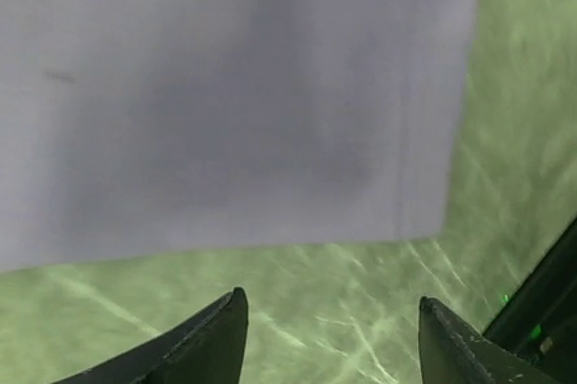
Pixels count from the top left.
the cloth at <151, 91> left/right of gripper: left
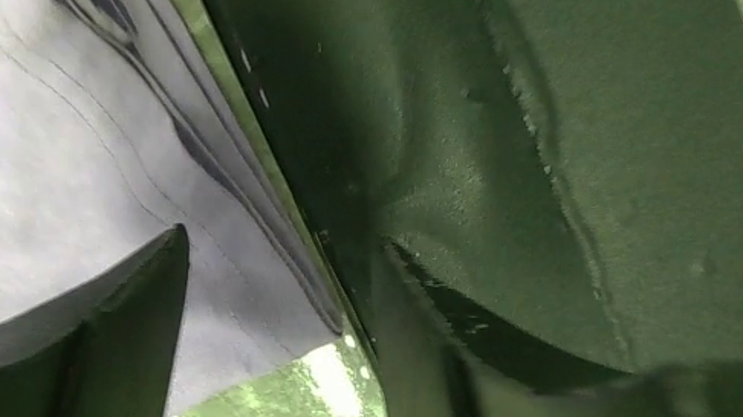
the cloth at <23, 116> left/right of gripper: left
